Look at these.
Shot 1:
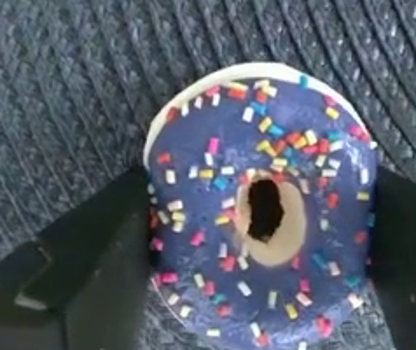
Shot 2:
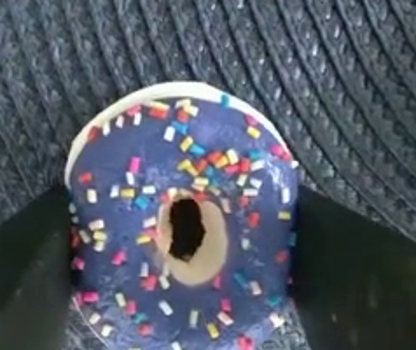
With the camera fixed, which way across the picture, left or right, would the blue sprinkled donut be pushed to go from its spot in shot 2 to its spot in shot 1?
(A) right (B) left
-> A
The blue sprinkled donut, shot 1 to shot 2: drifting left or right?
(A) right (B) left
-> B
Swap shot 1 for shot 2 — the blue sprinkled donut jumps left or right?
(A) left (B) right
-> A
